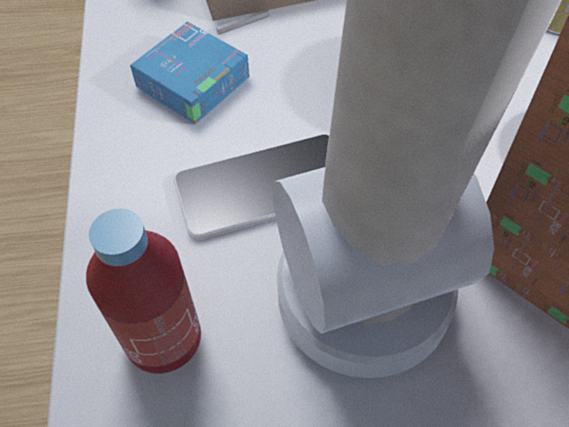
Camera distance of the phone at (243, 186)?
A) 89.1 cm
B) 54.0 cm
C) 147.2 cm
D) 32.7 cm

B

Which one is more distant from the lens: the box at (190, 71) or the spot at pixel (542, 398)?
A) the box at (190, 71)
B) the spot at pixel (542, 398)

A

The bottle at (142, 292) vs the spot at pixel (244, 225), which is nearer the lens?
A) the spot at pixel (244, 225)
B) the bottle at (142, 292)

B

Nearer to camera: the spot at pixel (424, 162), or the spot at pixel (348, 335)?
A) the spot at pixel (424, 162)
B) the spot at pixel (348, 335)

A

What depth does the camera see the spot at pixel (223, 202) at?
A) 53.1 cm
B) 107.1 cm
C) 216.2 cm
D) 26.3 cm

A

